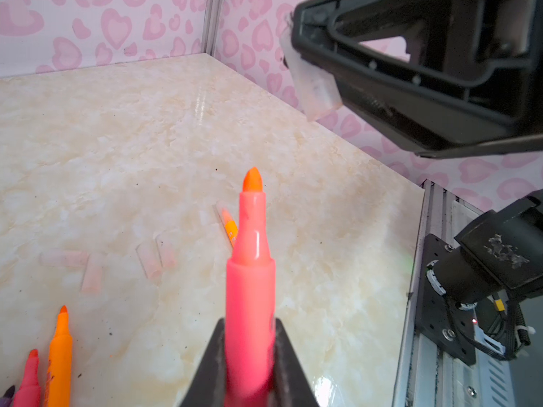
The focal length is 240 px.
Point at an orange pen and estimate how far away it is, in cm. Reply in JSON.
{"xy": [250, 268], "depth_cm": 6.7}
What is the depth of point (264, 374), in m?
0.065
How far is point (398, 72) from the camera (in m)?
0.088
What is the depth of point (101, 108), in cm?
43.3
